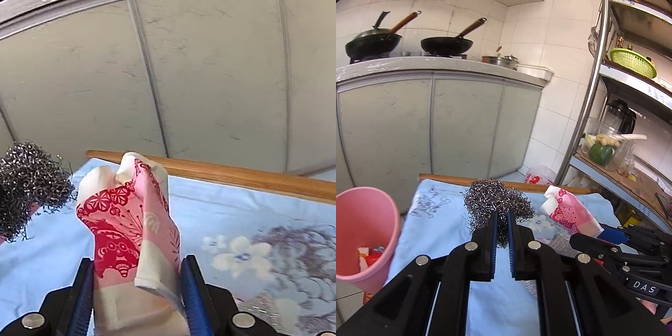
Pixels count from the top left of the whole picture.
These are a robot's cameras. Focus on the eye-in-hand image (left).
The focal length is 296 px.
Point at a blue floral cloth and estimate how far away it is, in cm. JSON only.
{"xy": [329, 257], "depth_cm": 22.0}
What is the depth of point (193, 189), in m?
0.34
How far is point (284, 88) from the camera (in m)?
0.75
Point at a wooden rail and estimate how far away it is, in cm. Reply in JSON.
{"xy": [281, 177], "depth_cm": 30.7}
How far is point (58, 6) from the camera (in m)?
0.58
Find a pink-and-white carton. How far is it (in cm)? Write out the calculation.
Position in the image: (132, 237)
Edge pixels: (94, 254), (179, 241)
Apparent size = sqrt((179 - 94)^2 + (254 - 241)^2) = 86 px
Physical size: about 3.7 cm
Depth = focal length * physical size / apparent size = 296 * 3.7 / 86 = 12.7 cm
